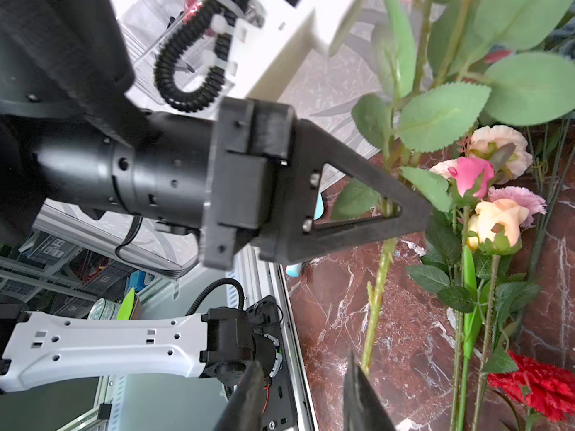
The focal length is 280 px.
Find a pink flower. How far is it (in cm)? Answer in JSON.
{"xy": [463, 169], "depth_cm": 35.5}
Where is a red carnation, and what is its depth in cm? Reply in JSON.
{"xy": [557, 397], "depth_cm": 24.7}
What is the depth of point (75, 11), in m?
0.097
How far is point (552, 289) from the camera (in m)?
0.317
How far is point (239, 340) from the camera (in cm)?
38.5
